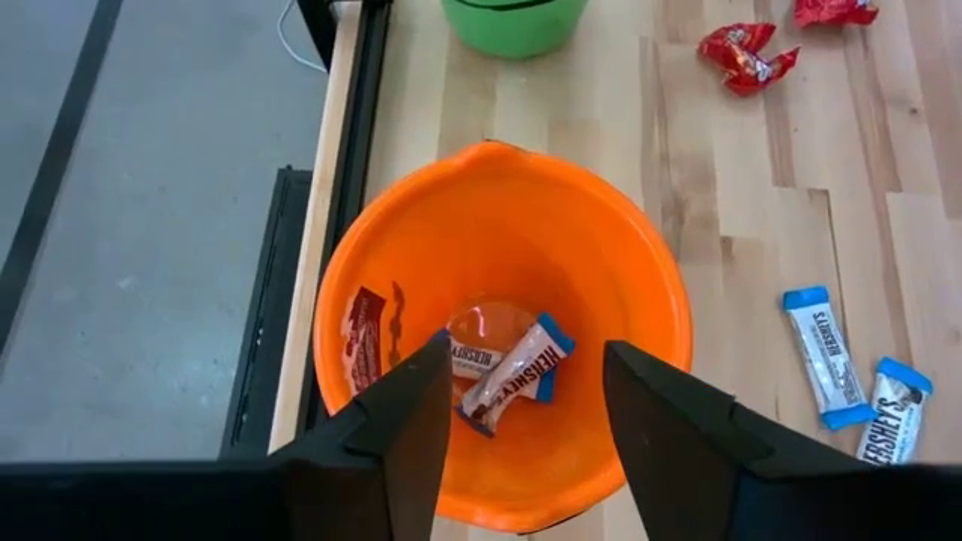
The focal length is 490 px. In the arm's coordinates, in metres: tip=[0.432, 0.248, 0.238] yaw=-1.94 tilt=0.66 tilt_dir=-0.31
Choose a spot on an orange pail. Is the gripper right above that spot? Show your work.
Orange pail: at (453, 226)
Spot straight below the gripper: (520, 406)
Gap right in the picture ≈ -0.036 m
Gap up in the picture ≈ 0.095 m
Picture right, in the arm's axes = (cos(yaw), sin(yaw)) = (cos(-1.94), sin(-1.94)) = (-0.361, -0.933)
Picture up, in the arm's axes = (-sin(yaw), cos(yaw)) = (0.933, -0.361)
Move = gap right × picture right + gap up × picture up = -0.036 × (-0.361, -0.933) + 0.095 × (0.933, -0.361) = (0.102, -0.001) m
Target = tip + move = (0.432, 0.248) + (0.102, -0.001) = (0.534, 0.247) m
Length of the move = √(0.102² + (-0.001)²) = 0.102 m
Lined up (within 0.02 m)? 0.102 ≥ 0.02, so no
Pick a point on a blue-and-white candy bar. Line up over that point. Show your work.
Blue-and-white candy bar: at (514, 373)
Spot straight below the gripper: (520, 406)
Gap right in the picture ≈ -0.003 m
Gap up in the picture ≈ 0.019 m
Picture right, in the arm's axes = (cos(yaw), sin(yaw)) = (cos(-1.94), sin(-1.94)) = (-0.361, -0.933)
Picture up, in the arm's axes = (-sin(yaw), cos(yaw)) = (0.933, -0.361)
Move = gap right × picture right + gap up × picture up = -0.003 × (-0.361, -0.933) + 0.019 × (0.933, -0.361) = (0.019, -0.004) m
Target = tip + move = (0.432, 0.248) + (0.019, -0.004) = (0.451, 0.244) m
Length of the move = √(0.019² + (-0.004)²) = 0.019 m
Lined up already (within 0.02 m)? 0.019 < 0.02, so yes
